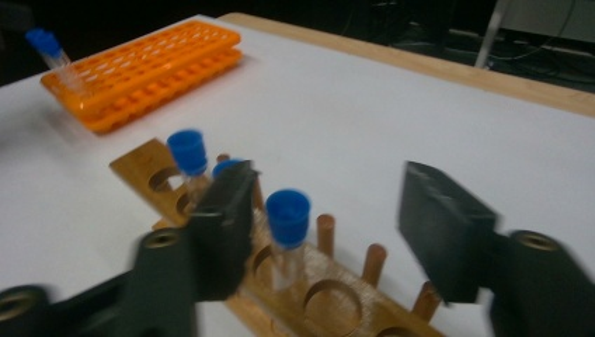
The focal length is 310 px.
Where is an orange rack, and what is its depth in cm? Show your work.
Location: (135, 76)
Opposite edges: (65, 107), (238, 38)
Apparent span = sqrt((238 - 65)^2 + (107 - 38)^2) = 186 px
Actual span: about 23.6 cm
Distance from the camera = focal length * actual span / apparent span = 310 * 23.6 / 186 = 39.3 cm
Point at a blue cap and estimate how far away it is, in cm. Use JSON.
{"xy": [288, 202], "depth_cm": 10.5}
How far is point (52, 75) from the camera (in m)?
0.383
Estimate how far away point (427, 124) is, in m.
0.339
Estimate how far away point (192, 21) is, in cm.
49.8
